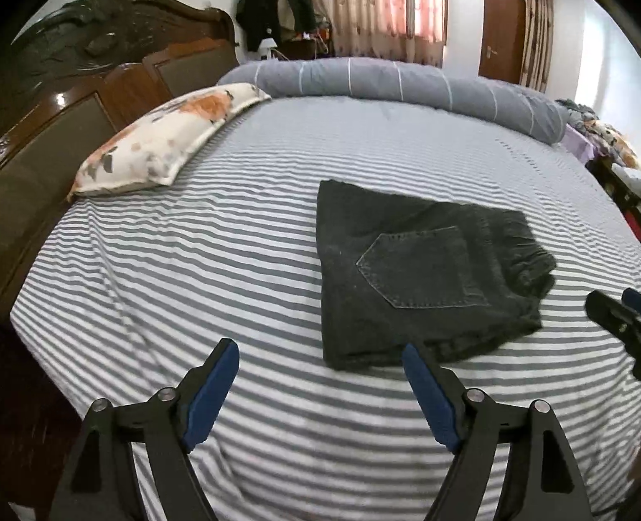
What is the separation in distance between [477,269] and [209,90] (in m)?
0.891

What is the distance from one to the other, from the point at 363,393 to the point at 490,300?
0.596 feet

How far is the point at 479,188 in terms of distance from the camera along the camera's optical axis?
40.8cm

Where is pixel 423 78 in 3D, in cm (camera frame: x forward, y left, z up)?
(75.2, -39.6, 70.8)

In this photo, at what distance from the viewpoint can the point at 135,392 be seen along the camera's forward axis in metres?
0.198

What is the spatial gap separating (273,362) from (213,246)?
18.3 cm

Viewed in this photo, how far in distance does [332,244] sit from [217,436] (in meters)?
0.237

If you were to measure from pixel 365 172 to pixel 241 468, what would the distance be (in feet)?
1.501

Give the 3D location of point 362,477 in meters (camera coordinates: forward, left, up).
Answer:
(0.156, -0.035, -0.181)

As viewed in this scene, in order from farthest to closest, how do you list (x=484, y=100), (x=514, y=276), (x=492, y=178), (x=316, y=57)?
1. (x=316, y=57)
2. (x=484, y=100)
3. (x=492, y=178)
4. (x=514, y=276)

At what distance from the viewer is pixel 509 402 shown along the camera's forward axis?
175 mm

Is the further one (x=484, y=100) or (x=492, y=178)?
(x=484, y=100)

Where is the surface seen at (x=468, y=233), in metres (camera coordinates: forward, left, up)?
(0.304, -0.198, 0.038)

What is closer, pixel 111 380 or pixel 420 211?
pixel 111 380

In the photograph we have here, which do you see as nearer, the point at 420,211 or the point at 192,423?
the point at 192,423

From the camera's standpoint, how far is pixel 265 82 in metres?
0.854

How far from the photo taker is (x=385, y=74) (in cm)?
77.4

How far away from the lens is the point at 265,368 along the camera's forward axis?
0.223 m

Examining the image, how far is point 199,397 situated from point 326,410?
0.158 metres

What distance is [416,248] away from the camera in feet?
0.958

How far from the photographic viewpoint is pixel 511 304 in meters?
0.244

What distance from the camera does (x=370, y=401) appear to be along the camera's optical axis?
19.9 centimetres

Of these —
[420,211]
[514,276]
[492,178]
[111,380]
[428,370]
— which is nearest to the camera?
[428,370]
